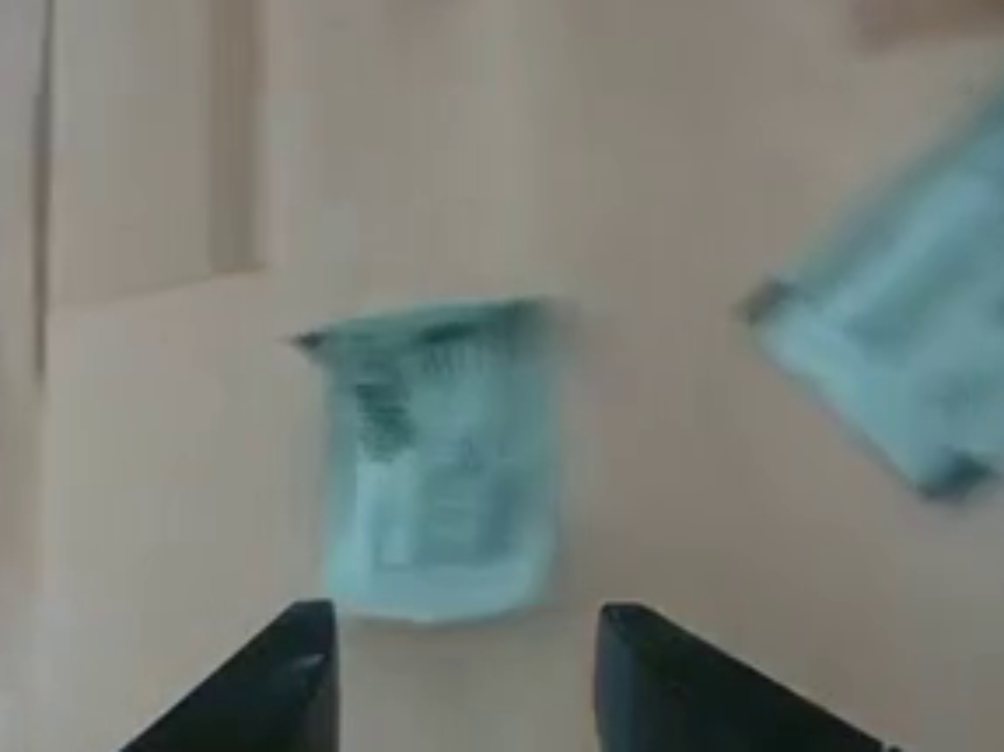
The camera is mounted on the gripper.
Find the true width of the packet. roughly 0.033 metres
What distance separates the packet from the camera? roughly 0.157 metres
